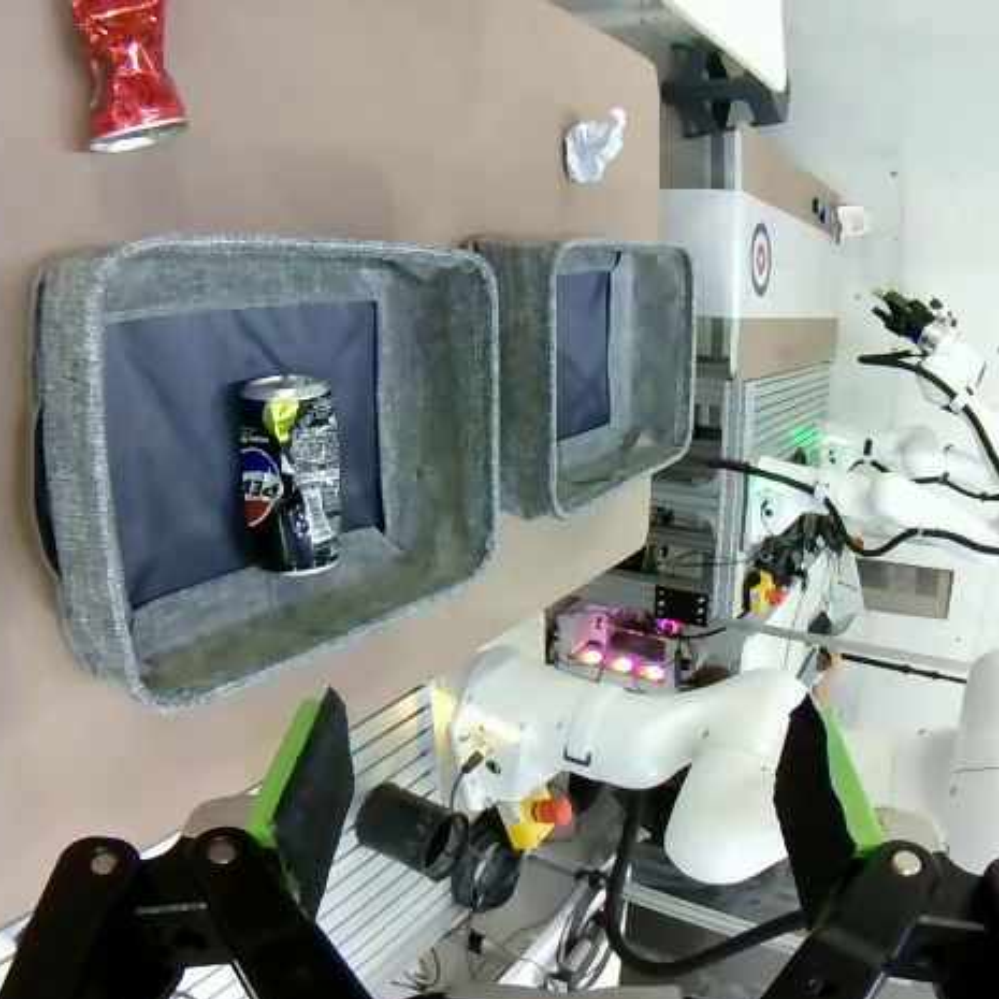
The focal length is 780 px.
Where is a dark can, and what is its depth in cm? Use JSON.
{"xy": [288, 428], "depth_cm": 42.3}
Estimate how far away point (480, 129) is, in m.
0.576
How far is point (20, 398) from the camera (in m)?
0.323
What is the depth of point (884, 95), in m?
2.568
